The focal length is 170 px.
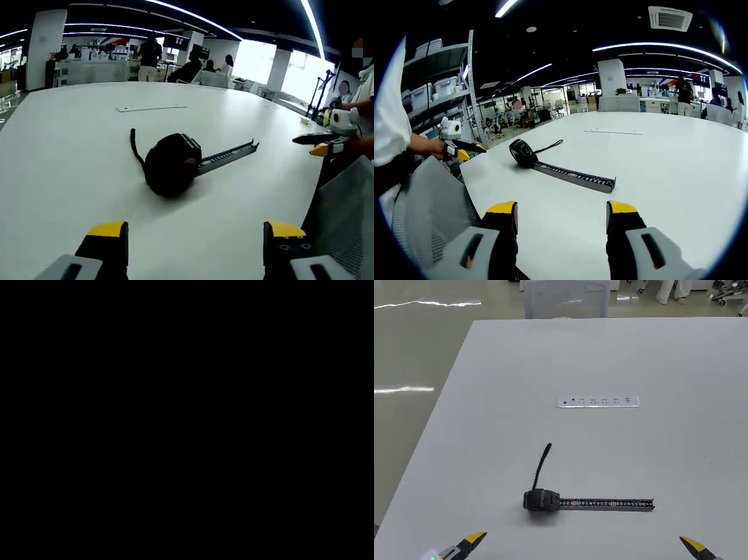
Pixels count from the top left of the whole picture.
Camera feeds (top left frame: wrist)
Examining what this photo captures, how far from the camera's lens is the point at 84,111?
0.49 meters

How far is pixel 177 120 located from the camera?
0.55 metres

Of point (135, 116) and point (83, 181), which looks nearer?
point (83, 181)

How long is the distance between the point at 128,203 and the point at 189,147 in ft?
0.40

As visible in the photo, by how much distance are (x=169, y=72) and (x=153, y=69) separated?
0.93 metres

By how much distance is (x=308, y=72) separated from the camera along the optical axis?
4257 mm

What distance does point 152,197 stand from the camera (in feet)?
0.78

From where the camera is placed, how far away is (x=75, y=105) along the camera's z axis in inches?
20.85

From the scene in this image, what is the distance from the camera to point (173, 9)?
429.7cm

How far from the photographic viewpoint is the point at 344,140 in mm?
274

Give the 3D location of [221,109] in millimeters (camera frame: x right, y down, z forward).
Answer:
(164, -148, 796)

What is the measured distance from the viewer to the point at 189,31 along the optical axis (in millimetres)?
6360

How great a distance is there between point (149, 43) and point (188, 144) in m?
3.20

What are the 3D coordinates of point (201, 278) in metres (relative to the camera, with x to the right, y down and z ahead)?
(0.012, 0.151, 0.136)

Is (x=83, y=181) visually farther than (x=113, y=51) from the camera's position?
No

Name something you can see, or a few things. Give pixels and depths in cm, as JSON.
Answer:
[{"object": "case", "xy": [170, 163], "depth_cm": 22.3}]

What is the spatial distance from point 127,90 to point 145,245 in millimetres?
806

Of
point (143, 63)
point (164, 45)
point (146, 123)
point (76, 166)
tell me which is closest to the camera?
point (76, 166)
